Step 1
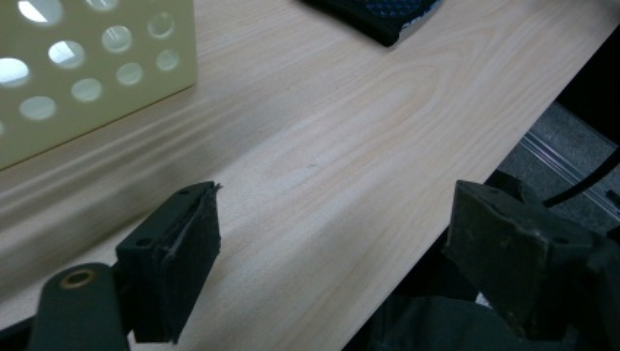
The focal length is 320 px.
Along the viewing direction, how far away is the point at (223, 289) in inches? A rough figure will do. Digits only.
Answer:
4
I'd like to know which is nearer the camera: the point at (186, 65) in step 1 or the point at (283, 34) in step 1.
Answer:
point at (186, 65) in step 1
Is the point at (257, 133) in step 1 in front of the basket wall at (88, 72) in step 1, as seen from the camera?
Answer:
no
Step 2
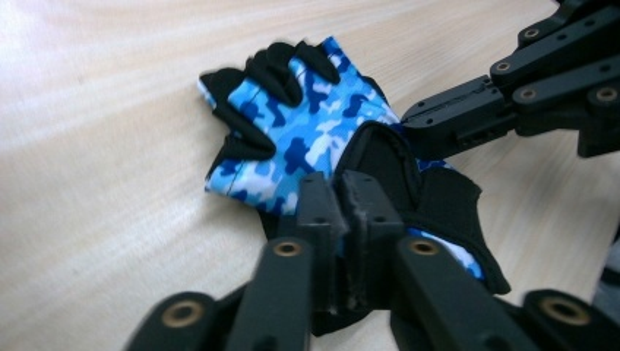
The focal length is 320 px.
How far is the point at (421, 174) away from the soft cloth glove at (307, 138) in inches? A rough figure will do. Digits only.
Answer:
2
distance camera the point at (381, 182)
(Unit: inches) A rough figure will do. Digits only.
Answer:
4
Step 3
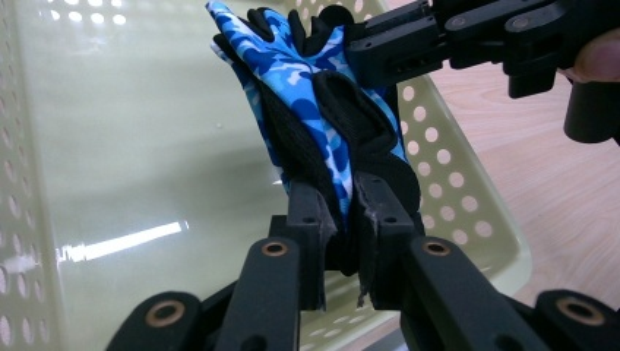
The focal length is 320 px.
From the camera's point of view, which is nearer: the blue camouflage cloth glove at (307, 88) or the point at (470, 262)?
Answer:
point at (470, 262)
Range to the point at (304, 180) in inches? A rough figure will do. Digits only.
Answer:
4
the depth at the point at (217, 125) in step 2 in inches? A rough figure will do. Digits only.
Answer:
5
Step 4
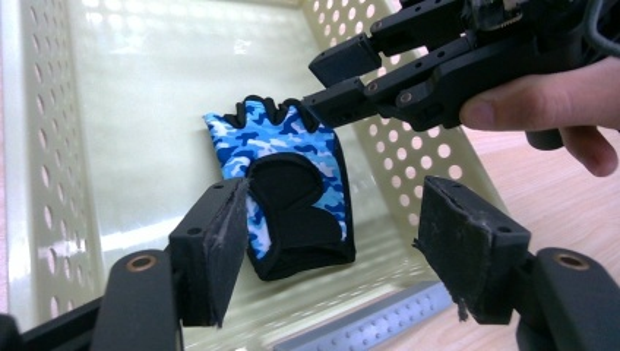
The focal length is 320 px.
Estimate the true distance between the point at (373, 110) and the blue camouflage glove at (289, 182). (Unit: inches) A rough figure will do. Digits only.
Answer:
3
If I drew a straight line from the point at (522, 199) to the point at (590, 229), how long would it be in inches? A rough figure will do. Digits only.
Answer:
4
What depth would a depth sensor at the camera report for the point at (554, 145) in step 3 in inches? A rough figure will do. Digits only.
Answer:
16
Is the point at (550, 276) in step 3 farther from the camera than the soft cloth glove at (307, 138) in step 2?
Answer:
yes
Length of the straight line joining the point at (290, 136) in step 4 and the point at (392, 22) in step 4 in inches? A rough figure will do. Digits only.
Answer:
4
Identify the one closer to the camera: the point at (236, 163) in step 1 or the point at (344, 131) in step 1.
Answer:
point at (236, 163) in step 1
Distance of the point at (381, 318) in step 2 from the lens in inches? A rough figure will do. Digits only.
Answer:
4
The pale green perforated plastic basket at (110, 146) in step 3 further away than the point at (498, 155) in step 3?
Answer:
no
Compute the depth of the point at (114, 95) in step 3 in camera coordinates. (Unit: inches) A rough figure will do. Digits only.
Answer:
8
